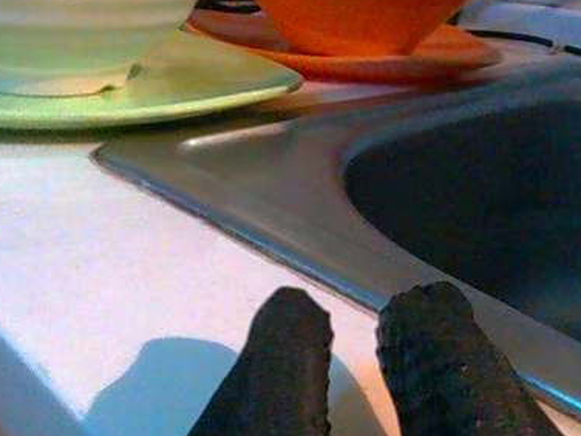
Prompt: Tell me the distance between pixel (x=178, y=115) and pixel (x=405, y=73). Use mm.
Response: It's about 166 millimetres.

Prompt: Report the point-to-point distance between pixel (x=184, y=228) and pixel (x=261, y=254). Use mm.
Response: About 27 millimetres, straight-line.

Prompt: Camera distance of pixel (x=155, y=198), in mm?
Response: It's 196 millimetres away.

Prompt: Pick the nearer of pixel (x=184, y=228) and pixel (x=285, y=79).
Response: Pixel (x=184, y=228) sits closer.

Prompt: Find the distance between pixel (x=261, y=254) and the camera. Use mm.
Response: I'd estimate 169 millimetres.

